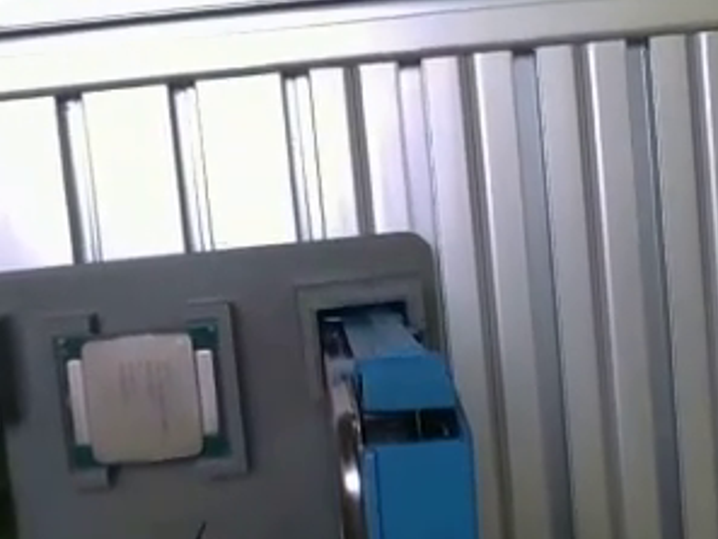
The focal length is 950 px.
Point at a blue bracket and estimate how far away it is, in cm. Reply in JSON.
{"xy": [419, 465], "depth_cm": 17.8}
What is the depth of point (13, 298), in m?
0.325
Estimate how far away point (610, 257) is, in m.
0.335
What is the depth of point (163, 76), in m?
0.329
